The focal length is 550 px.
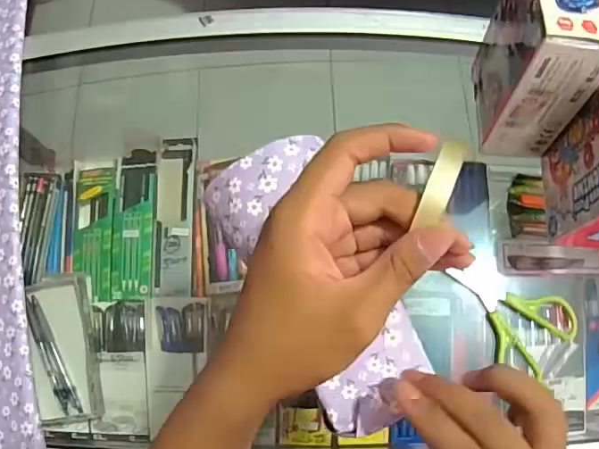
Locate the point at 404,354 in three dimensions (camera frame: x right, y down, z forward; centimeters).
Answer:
(5.8, 7.1, 29.5)

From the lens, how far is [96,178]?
0.613 m

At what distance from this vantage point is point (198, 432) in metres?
0.262

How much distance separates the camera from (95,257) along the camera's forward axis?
1.942ft

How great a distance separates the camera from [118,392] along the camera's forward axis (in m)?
0.540

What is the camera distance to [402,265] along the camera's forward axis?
253 mm

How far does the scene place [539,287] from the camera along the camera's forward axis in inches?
22.39

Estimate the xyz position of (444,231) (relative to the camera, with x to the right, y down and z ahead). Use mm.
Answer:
(69, 2, 258)

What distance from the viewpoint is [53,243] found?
0.604 m

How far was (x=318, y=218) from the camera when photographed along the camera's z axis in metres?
0.249

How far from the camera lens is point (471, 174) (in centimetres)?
59.8

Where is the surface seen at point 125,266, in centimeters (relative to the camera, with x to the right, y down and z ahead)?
(-19.4, 4.2, 59.0)
